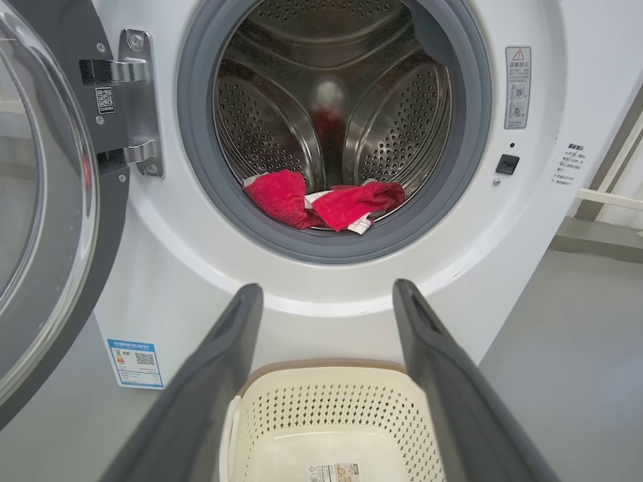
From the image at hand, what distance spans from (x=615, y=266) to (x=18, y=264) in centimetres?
164.9

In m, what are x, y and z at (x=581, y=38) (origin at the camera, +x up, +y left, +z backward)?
(0.187, -0.239, -0.272)

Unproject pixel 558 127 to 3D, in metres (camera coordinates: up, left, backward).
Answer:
(0.117, -0.244, -0.315)

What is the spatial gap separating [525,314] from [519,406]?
12.74 inches

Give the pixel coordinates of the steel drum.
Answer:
[329, 98]

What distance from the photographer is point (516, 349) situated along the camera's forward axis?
2.415 feet

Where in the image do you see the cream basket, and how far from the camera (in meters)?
(331,408), 0.517 meters

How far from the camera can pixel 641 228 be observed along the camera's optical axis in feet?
4.021

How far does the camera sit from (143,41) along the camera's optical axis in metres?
0.287

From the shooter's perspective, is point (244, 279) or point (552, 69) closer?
point (552, 69)

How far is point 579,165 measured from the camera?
1.098ft

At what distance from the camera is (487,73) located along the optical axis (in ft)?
0.989

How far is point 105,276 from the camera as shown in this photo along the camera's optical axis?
12.75 inches

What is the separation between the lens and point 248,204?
1.336 ft

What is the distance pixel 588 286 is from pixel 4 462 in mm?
1450

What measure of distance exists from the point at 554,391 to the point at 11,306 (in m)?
0.857

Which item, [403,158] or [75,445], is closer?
[75,445]

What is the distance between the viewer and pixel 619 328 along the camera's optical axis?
848mm

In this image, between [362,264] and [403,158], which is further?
[403,158]
